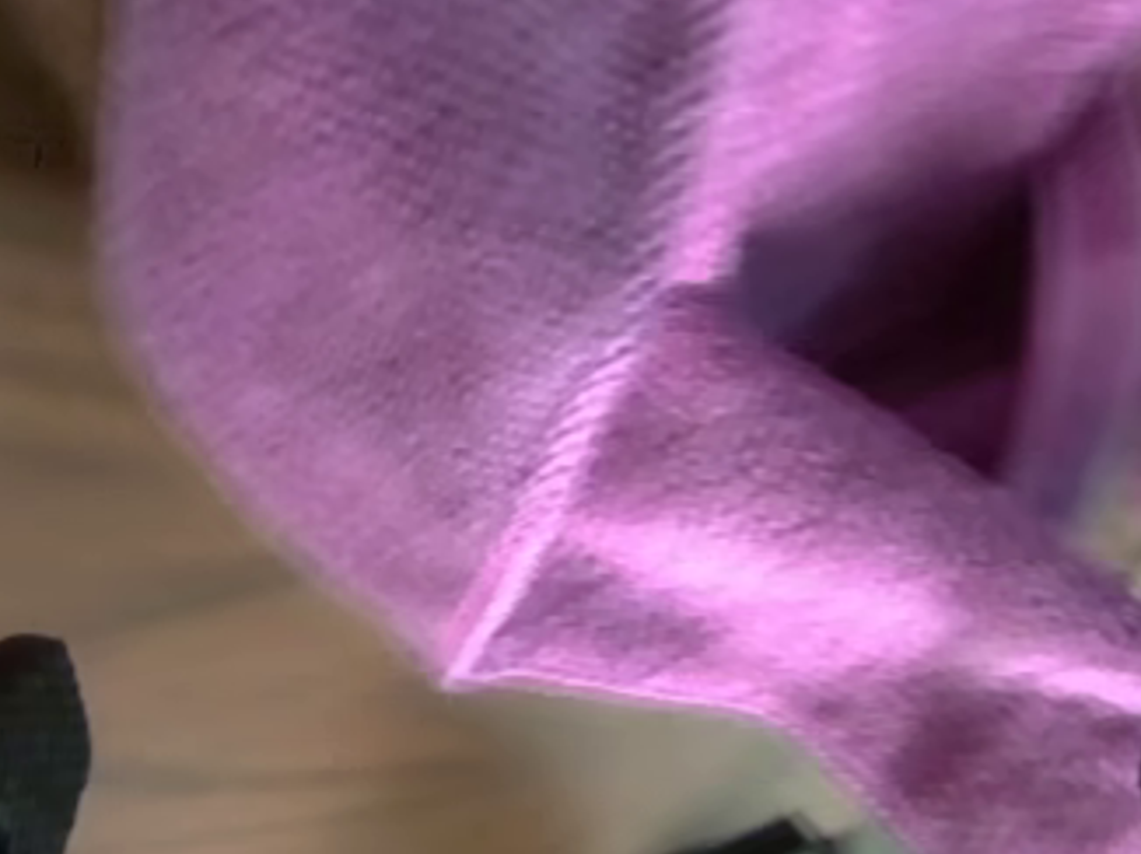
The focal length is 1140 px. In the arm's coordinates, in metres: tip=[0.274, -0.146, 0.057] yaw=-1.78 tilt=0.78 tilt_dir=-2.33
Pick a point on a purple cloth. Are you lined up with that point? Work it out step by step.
Purple cloth: at (607, 295)
Going straight down, the gripper lands at: (363, 426)
Gap right in the picture ≈ 0.023 m
Gap up in the picture ≈ 0.014 m
Picture right, in the arm's axes = (cos(yaw), sin(yaw)) = (cos(-1.78), sin(-1.78)) = (-0.208, -0.978)
Picture up, in the arm's axes = (-sin(yaw), cos(yaw)) = (0.978, -0.208)
Move = gap right · picture right + gap up · picture up = 0.023 · (-0.208, -0.978) + 0.014 · (0.978, -0.208) = (0.009, -0.025) m
New position = tip + move = (0.274, -0.146) + (0.009, -0.025) = (0.283, -0.171) m
Distance to move = √(0.009² + (-0.025)²) = 0.027 m
Lined up (within 0.02 m)? 0.027 ≥ 0.02, so no
